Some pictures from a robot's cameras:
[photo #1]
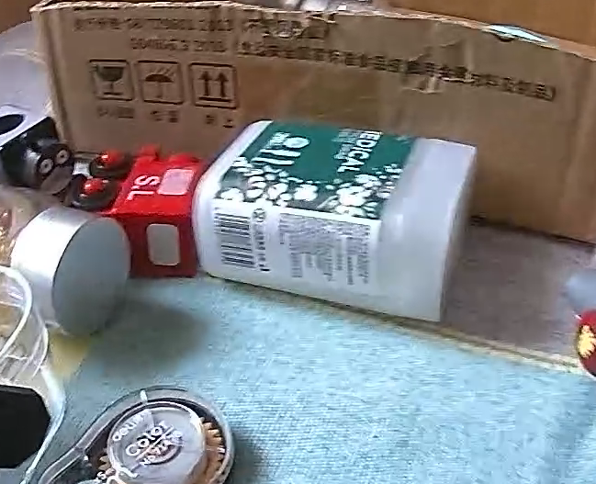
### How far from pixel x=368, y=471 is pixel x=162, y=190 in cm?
12.5 centimetres

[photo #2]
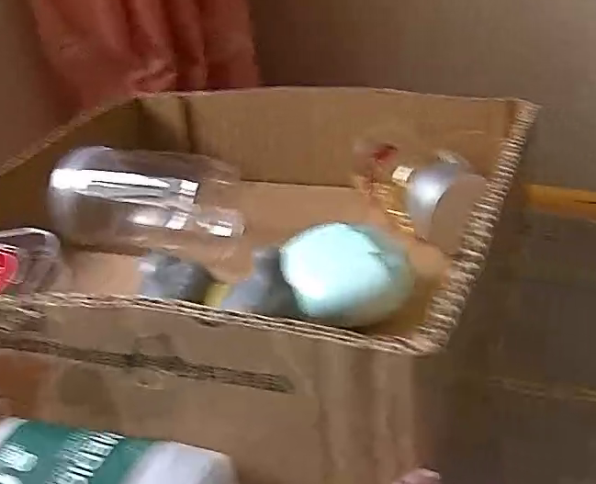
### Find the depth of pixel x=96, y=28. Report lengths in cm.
73.0 centimetres

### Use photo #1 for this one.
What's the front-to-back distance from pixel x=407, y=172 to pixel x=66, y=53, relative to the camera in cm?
6.2 centimetres

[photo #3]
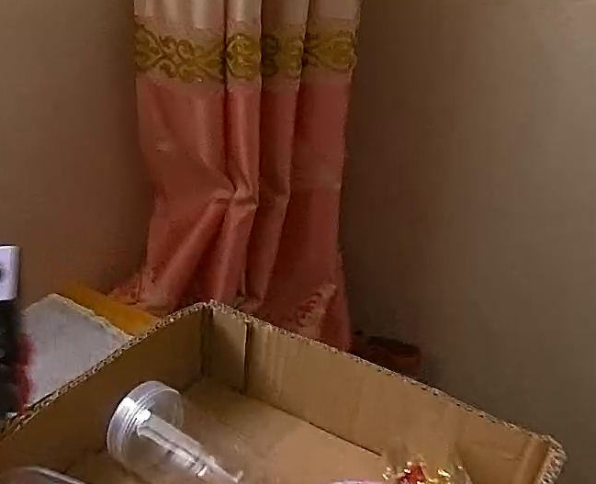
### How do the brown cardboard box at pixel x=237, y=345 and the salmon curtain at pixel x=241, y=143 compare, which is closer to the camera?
the brown cardboard box

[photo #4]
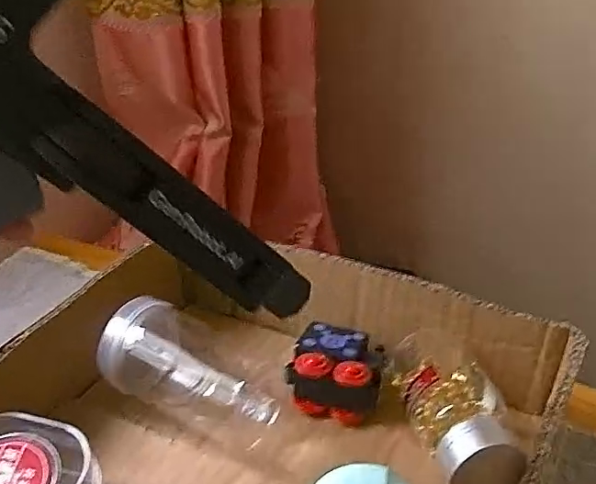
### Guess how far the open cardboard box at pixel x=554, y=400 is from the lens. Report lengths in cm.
28.5 centimetres

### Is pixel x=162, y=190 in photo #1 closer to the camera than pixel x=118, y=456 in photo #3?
yes

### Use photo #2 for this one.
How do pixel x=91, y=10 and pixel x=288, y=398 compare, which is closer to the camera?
pixel x=288, y=398

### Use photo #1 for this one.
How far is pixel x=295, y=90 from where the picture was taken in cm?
25.8 centimetres

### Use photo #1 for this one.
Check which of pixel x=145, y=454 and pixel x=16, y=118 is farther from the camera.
pixel x=16, y=118

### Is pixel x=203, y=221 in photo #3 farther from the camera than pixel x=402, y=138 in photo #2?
yes

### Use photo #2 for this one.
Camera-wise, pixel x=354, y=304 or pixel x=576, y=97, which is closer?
pixel x=354, y=304

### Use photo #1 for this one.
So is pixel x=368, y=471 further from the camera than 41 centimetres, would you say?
no

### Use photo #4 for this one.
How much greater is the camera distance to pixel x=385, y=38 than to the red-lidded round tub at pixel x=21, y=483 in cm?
64.8 centimetres

